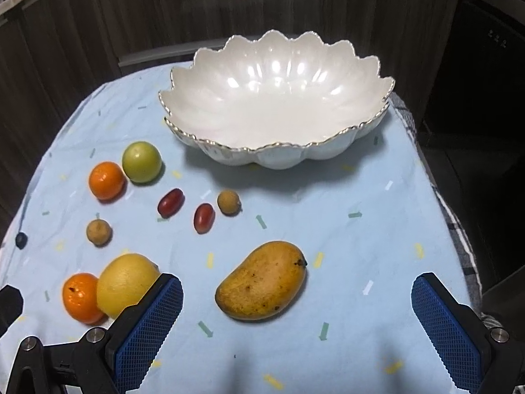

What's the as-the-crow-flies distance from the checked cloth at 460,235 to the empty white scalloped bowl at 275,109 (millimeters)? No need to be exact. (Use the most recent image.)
278 millimeters.
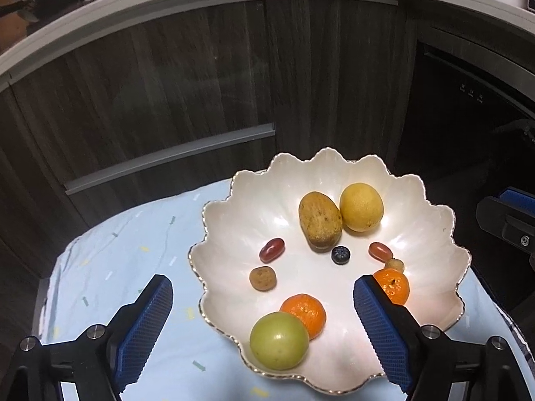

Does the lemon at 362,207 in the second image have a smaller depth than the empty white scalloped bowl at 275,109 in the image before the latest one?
Yep.
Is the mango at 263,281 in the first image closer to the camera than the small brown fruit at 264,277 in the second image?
Yep.
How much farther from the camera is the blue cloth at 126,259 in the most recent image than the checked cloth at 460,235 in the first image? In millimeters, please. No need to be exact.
70 millimeters.
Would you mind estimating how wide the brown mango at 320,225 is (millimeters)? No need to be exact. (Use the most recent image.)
49 millimeters.
